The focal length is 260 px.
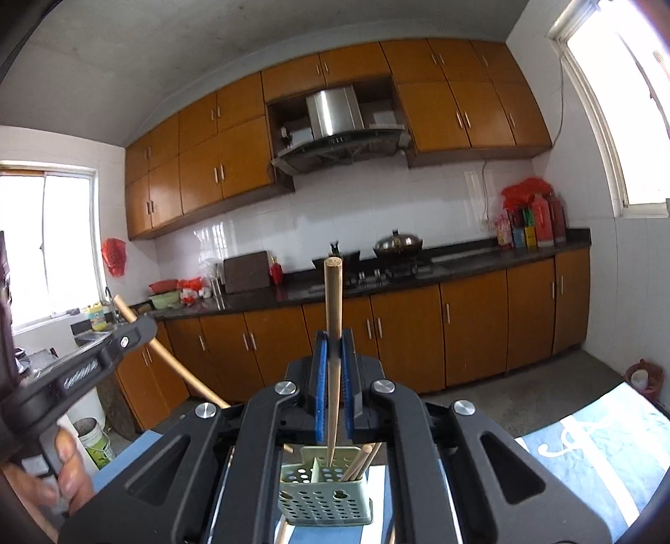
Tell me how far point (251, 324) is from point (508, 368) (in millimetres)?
1623

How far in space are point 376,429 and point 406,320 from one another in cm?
133.7

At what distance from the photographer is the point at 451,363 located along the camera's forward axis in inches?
52.06

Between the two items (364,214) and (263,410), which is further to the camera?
(364,214)

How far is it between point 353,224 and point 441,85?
122.0cm

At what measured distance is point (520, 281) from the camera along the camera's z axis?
118.6 cm

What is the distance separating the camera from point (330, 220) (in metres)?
1.903

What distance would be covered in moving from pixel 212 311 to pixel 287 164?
107.6 cm

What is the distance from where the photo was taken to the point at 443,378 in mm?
1347

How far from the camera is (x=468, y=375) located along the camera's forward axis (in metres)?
1.315

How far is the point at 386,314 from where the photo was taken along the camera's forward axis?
134.4 cm

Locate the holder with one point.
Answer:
(323, 502)

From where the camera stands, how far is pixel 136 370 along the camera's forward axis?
126.1 centimetres

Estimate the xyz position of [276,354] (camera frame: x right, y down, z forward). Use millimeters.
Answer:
(-354, 494, 1483)

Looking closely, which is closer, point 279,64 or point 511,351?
point 511,351

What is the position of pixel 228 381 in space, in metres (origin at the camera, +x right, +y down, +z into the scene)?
(-0.743, 0.758, 1.588)

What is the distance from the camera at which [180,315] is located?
156.9cm

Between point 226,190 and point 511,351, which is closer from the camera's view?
point 511,351
